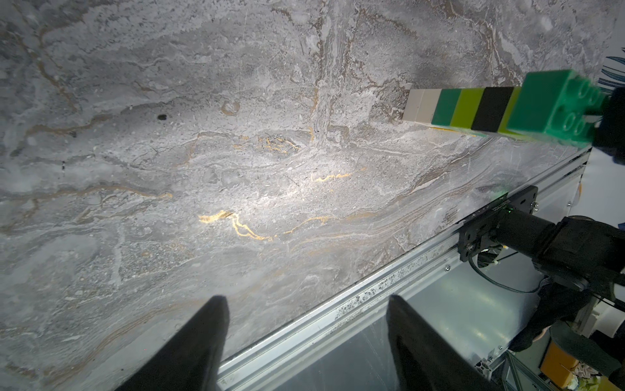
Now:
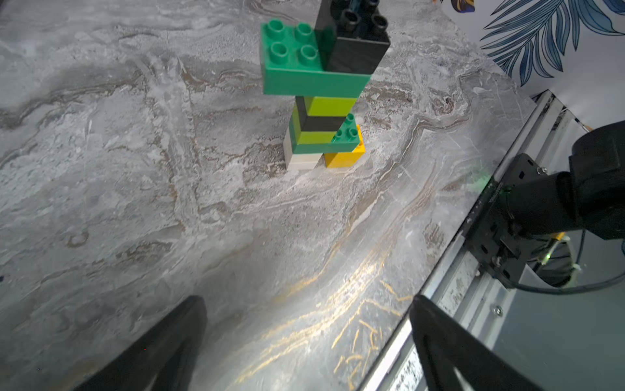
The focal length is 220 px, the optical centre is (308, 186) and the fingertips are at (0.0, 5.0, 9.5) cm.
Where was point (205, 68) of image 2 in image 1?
out of view
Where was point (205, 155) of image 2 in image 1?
[352, 70]
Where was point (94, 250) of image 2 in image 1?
[242, 125]
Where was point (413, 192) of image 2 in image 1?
[461, 182]
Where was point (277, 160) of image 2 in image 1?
[400, 107]
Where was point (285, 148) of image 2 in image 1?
[410, 98]
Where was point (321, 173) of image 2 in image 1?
[421, 136]
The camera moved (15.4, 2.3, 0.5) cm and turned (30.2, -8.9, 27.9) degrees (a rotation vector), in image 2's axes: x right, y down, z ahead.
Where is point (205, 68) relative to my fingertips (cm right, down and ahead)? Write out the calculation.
In image 1: out of view, so can't triangulate
Depth by eye ~ 25.4 cm
Right of the camera ~ -11.8 cm
Down from the camera ~ -12.7 cm
From the fingertips = (right, down, depth) - fingertips = (-11.8, -12.7, 25.4) - (0.0, 5.0, 9.5) = (-11.8, -17.7, 15.9) cm
Would closing now pinch that exact spot? no
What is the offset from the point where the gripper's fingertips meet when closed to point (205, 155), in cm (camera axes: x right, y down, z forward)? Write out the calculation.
In image 1: (352, 70)
Lens distortion: small
Without the rotation = (352, 70) rotated by (-30.2, 8.9, -27.9) degrees = (352, 176)
Shift in x = 352 - 205 = 147 px
Pixels from centre = 352 - 308 = 44 px
Depth = (focal length * move right - pixels from centre * move ahead) / shift = (220 * 15.4 - 44 * 0.5) / 147 = (3388 - 22) / 147 = 3366 / 147 = 22.9 cm
Right of the camera ~ -10.7 cm
Down from the camera ~ -3.0 cm
From the fingertips = (right, down, depth) - fingertips = (-10.7, -3.0, 22.9) - (0.0, 5.0, 9.5) = (-10.7, -8.0, 13.4) cm
Would closing now pinch that exact spot? no
